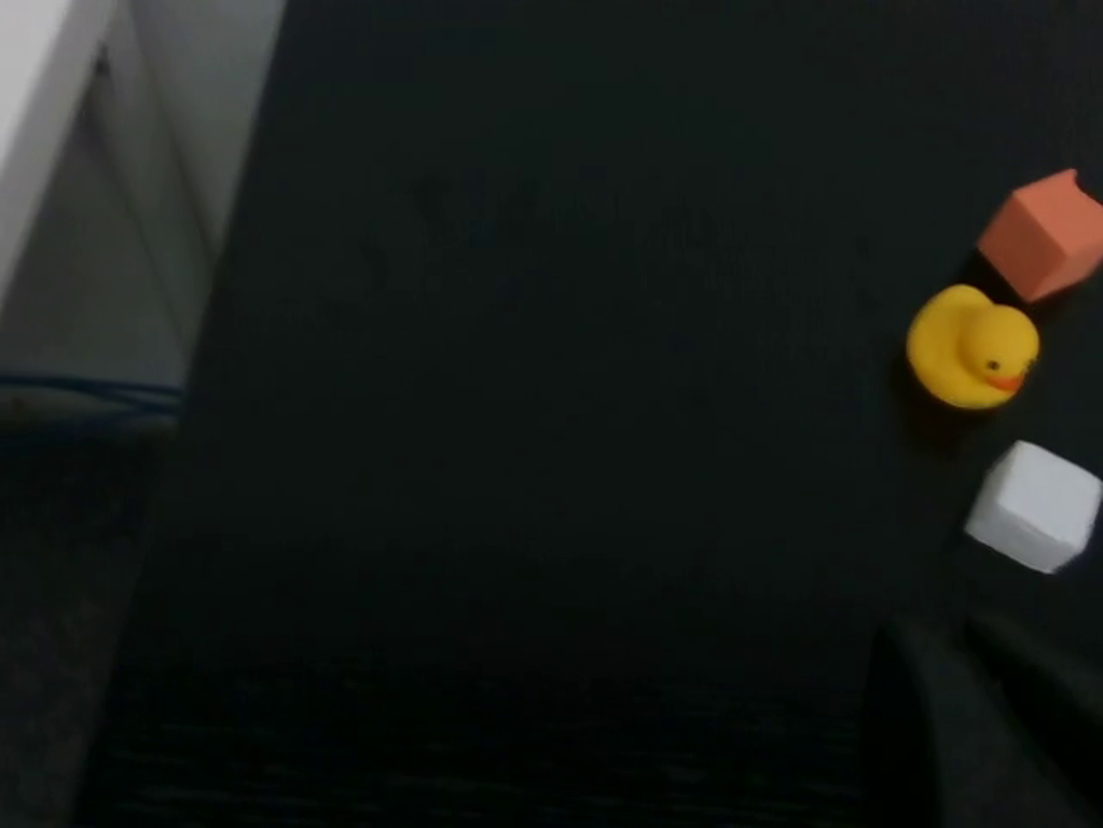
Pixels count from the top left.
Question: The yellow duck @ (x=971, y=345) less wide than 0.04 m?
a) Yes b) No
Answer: b

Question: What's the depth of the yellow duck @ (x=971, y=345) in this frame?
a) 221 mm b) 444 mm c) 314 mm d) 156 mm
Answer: b

